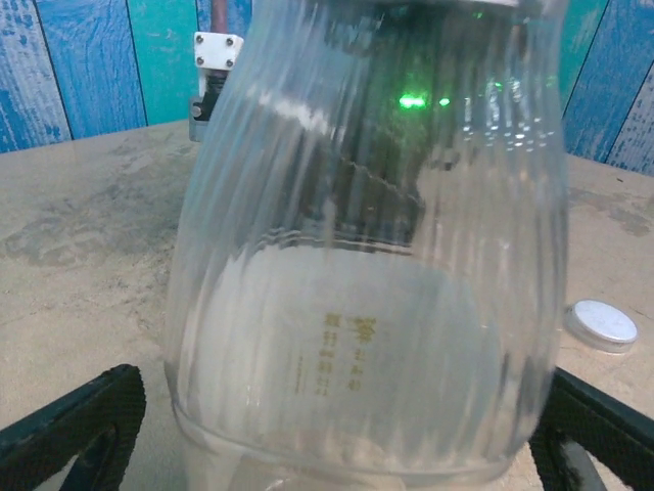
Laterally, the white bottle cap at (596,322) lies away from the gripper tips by 17.1 centimetres to the right.
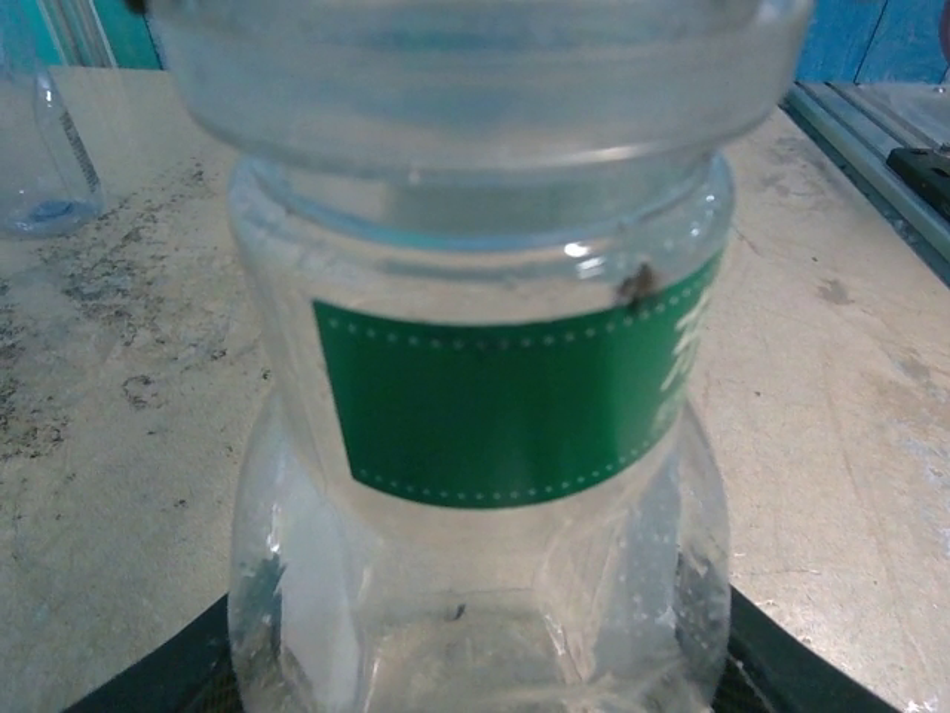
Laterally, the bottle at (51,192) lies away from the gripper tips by 22.7 centimetres to the left.
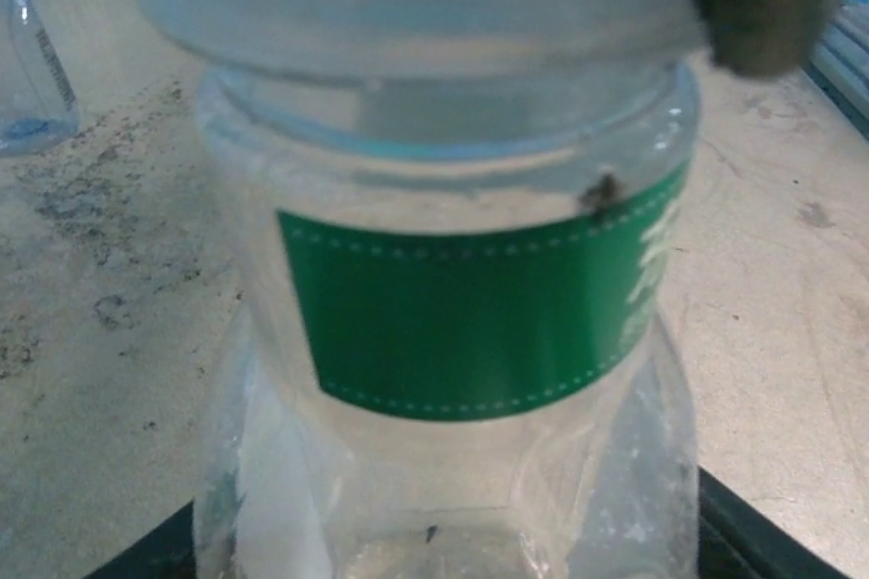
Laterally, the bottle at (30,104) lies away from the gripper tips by 22.8 centimetres to the left.
